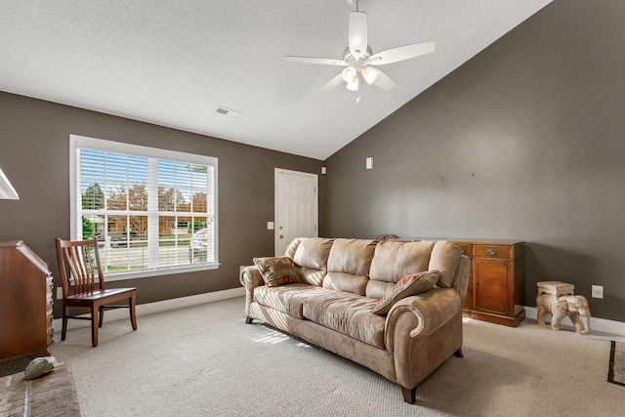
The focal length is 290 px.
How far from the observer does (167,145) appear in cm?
402

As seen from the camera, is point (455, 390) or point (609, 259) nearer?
point (455, 390)

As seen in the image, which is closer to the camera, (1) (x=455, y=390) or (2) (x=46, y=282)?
(1) (x=455, y=390)

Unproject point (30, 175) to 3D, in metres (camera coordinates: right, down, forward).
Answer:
(-2.96, -0.35, 3.05)

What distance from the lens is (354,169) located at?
5449mm

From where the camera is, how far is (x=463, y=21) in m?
3.28

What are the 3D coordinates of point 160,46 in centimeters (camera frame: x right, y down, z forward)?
(-142, -151, 270)

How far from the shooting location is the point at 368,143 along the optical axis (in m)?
5.21

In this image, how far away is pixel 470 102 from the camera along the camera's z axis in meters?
4.01

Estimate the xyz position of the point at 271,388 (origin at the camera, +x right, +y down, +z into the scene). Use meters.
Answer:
(-0.29, 1.28, 2.07)

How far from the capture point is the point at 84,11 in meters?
2.26

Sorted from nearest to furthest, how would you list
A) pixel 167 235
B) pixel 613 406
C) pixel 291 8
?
pixel 613 406 → pixel 291 8 → pixel 167 235

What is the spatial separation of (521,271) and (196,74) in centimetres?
440

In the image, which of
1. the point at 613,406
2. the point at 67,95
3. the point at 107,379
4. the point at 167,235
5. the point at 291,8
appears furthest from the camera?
the point at 167,235

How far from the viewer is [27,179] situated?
303cm

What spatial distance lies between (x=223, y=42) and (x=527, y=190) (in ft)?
12.6

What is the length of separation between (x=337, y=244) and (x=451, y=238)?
6.05ft

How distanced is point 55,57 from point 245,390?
327cm

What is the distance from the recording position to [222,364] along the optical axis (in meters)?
2.42

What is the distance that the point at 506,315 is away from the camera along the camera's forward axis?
128 inches

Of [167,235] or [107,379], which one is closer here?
[107,379]

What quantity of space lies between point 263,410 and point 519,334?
2.72m

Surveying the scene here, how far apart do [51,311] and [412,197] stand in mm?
4556
